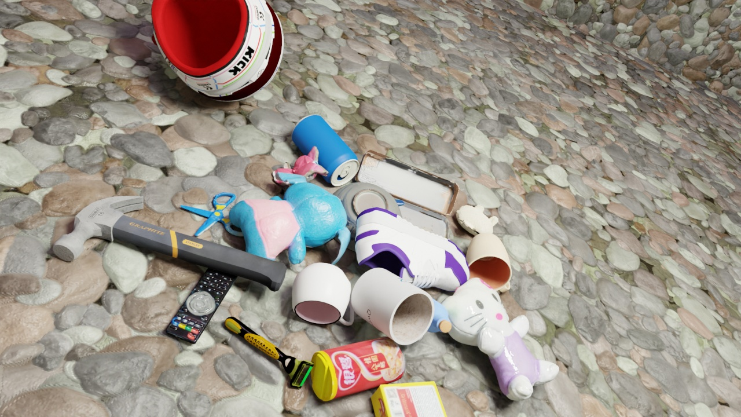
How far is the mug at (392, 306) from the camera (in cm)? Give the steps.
Edges: (357, 280), (428, 329)
Physical size ≈ 13.1 cm
Size in pixels = √((428 − 357)² + (329 − 280)²) = 86 px
Focal length ≈ 530 px
Distance from the camera = focal length × physical size ÷ size in pixels = 530 × 13.1 ÷ 86 = 80.7 cm
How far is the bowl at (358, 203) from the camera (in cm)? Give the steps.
Edges: (347, 227), (397, 204)
Physical size ≈ 10.1 cm
Size in pixels = √((397 − 347)² + (227 − 204)²) = 55 px
Distance from the camera = focal length × physical size ÷ size in pixels = 530 × 10.1 ÷ 55 = 97.3 cm
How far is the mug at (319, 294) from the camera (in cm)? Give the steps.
Edges: (322, 262), (322, 324)
Physical size ≈ 9.6 cm
Size in pixels = 324 − 262 = 62 px
Distance from the camera = focal length × physical size ÷ size in pixels = 530 × 9.6 ÷ 62 = 82.1 cm
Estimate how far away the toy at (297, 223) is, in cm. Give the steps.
Edges: (229, 217), (347, 217)
Physical size ≈ 20.0 cm
Size in pixels = 347 − 229 = 118 px
Distance from the camera = focal length × physical size ÷ size in pixels = 530 × 20.0 ÷ 118 = 89.8 cm
